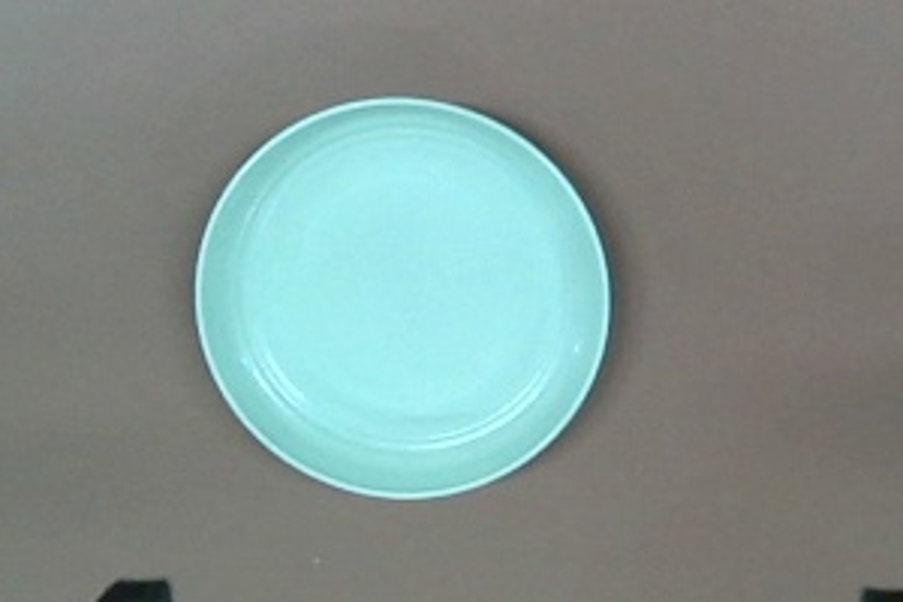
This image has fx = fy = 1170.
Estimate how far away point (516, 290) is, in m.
0.58
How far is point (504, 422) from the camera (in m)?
0.58
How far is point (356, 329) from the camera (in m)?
0.58
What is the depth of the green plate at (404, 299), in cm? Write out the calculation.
Real span: about 20.1 cm
Edges: (197, 297), (612, 297)
Apparent span = 612 - 197 = 415 px
Depth = focal length * real span / apparent span = 1170 * 20.1 / 415 = 56.7 cm
